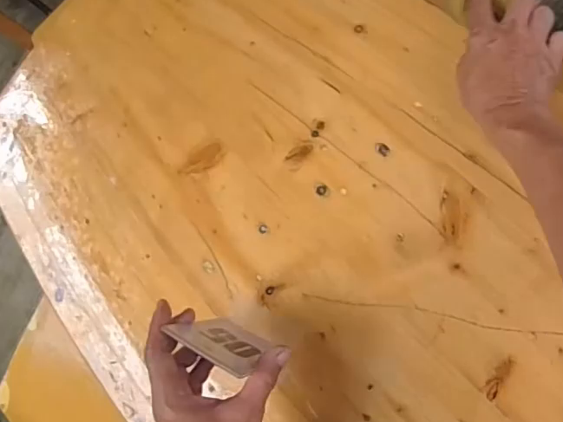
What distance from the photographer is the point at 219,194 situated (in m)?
0.598

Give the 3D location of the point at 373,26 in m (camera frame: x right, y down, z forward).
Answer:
(0.097, -0.210, 0.571)

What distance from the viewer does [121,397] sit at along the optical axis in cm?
59.0

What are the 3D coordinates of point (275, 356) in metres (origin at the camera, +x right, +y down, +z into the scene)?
(-0.006, 0.115, 0.417)

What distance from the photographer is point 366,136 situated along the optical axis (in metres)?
0.541

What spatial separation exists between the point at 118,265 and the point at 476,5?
501 mm

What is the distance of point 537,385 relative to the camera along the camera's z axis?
1.388 feet

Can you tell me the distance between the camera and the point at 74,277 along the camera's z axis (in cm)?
66.1

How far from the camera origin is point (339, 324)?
50.8 centimetres

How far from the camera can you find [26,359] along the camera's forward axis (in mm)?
1072

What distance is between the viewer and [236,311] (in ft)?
1.805

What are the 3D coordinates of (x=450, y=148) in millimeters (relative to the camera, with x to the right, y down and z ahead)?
(164, -63, 505)

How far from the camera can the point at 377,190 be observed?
1.721 feet
